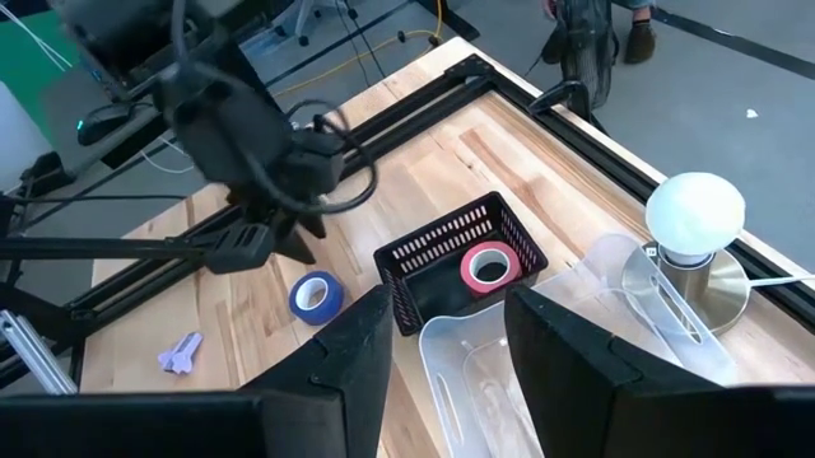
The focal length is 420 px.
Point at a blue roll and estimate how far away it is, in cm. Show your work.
Pixel: (315, 312)
Opposite edges: (298, 316), (335, 279)
Span in pixels = sqrt((335 - 298)^2 + (316 - 279)^2) = 52 px
Physical span ≈ 6.0 cm
Depth = focal length * physical span / span in pixels = 420 * 6.0 / 52 = 48.5 cm
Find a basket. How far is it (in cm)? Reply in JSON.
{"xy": [417, 261], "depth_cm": 47.7}
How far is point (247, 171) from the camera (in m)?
0.28
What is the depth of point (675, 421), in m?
0.05
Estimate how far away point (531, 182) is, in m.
0.52
